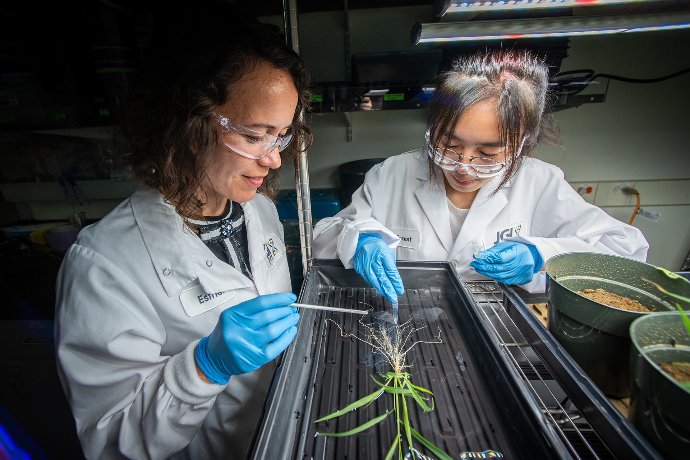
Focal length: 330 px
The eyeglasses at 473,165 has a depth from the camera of 20.4 inches.
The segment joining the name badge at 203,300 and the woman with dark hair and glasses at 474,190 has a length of 20.0 inches.
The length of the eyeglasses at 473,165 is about 5.6 inches.
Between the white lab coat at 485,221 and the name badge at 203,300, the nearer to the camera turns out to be the name badge.
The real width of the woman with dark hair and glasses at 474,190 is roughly 15.1 inches.
